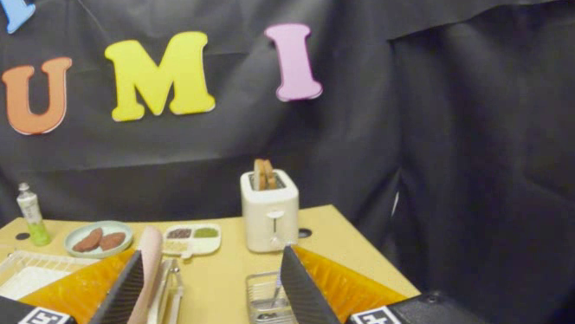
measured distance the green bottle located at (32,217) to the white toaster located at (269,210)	63 centimeters
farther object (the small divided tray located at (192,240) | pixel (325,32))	pixel (325,32)
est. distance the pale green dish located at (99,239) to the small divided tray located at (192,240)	26 centimeters
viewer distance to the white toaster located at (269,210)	61 centimeters
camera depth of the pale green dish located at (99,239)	59 centimeters
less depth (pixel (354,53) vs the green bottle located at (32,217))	the green bottle located at (32,217)
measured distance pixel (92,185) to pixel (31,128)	34 centimeters
